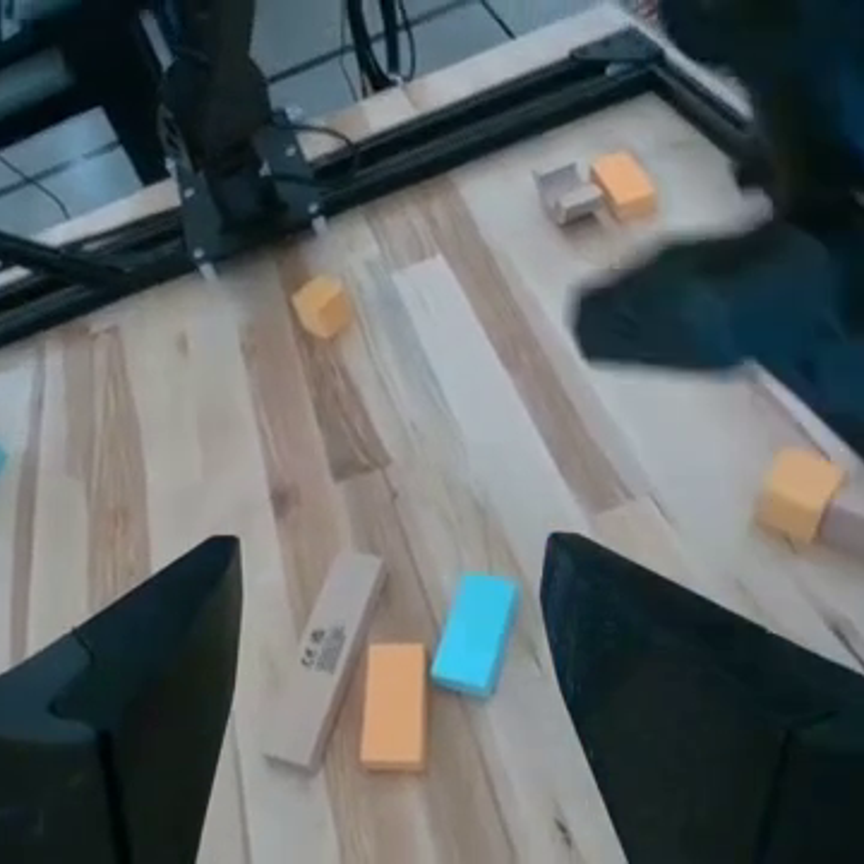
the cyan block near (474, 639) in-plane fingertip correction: 67 mm to the right and 180 mm down
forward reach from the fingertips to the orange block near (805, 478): 256 mm
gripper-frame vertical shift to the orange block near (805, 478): 97 mm down
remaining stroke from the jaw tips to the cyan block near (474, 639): 241 mm
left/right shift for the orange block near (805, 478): 229 mm to the right
